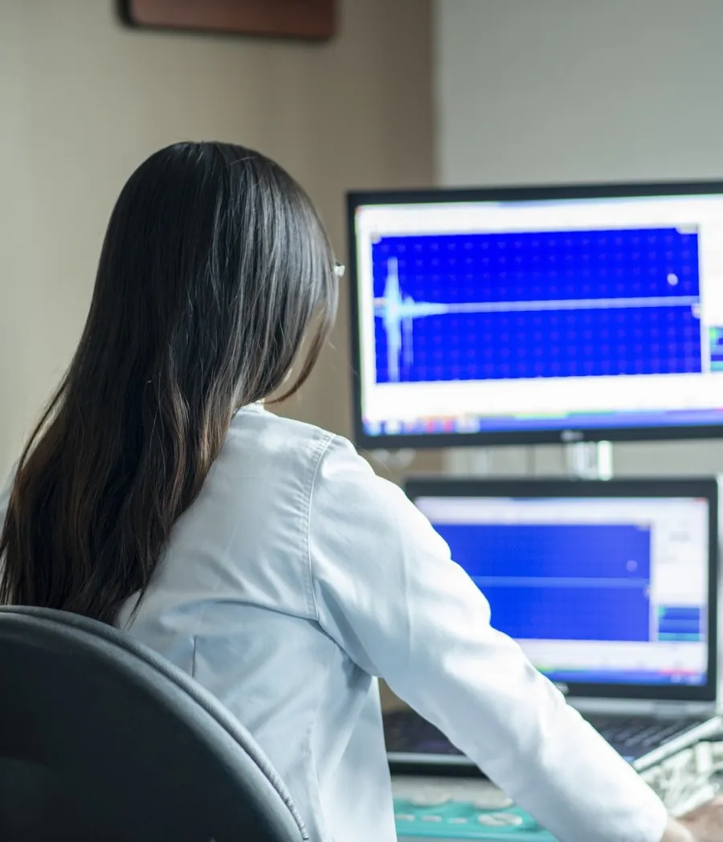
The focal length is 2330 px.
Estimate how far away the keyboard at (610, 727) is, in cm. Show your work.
Edges: (383, 733), (678, 737)
True size ≈ 30.3 cm
Size in pixels = √((678 - 383)² + (737 - 733)²) = 295 px
Depth = focal length · true size / size in pixels = 2330 · 30.3 / 295 = 239.3 cm
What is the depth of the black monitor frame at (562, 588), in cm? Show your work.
Edges: (406, 490), (718, 490)
True size ≈ 33.0 cm
Size in pixels = 718 - 406 = 312 px
Depth = focal length · true size / size in pixels = 2330 · 33.0 / 312 = 246.4 cm
